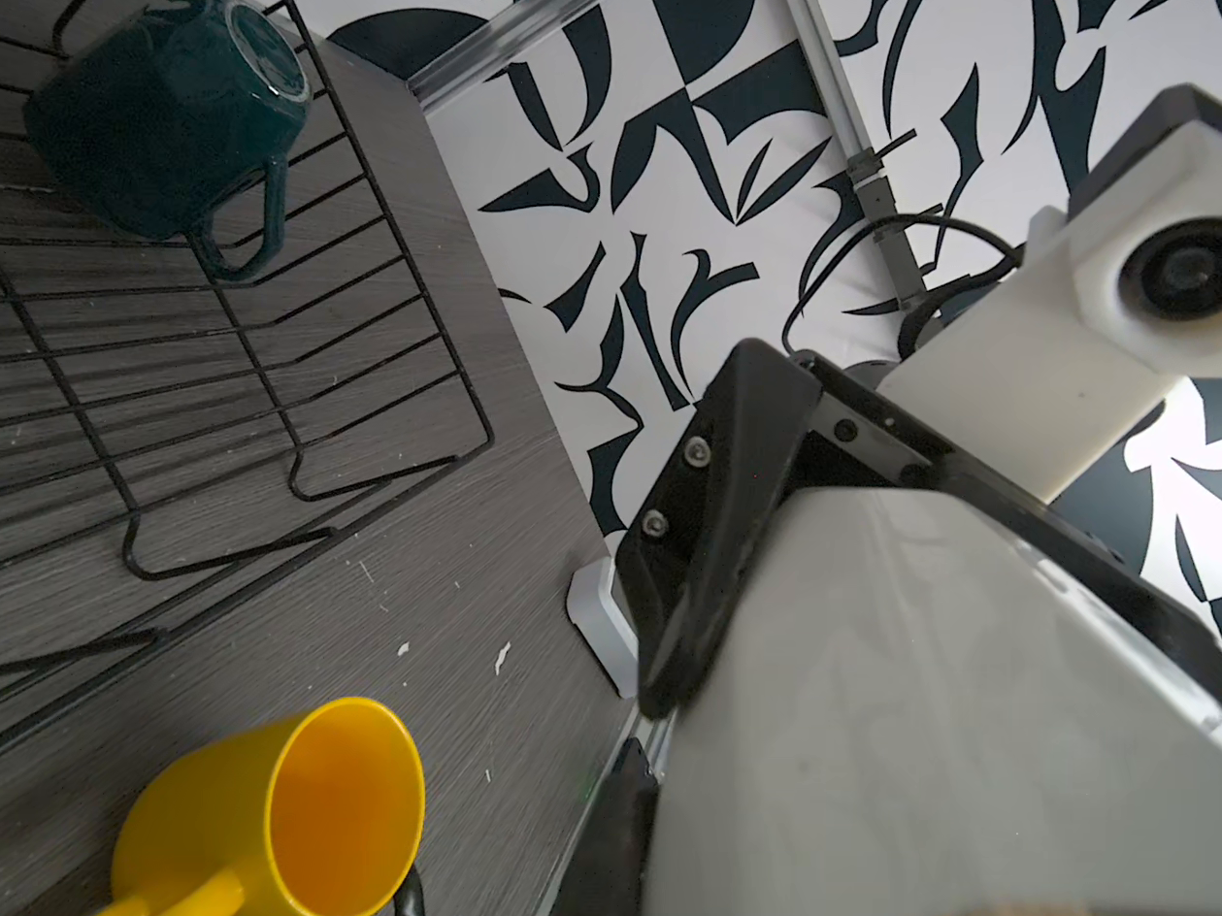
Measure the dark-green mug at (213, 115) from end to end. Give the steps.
Physical size ≈ 12.7 cm
Edges: (105, 221), (288, 44)
Size in the image = √((288 − 105)² + (221 − 44)²) = 255 px
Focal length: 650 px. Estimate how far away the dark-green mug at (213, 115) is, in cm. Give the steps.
Distance from the camera = focal length × physical size ÷ size in the image = 650 × 12.7 ÷ 255 = 32.4 cm
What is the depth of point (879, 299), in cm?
76.8
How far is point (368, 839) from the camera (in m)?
0.300
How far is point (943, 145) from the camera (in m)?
0.726
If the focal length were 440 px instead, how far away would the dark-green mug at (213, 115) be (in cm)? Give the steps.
Distance from the camera = focal length × physical size ÷ size in the image = 440 × 12.7 ÷ 255 = 21.9 cm
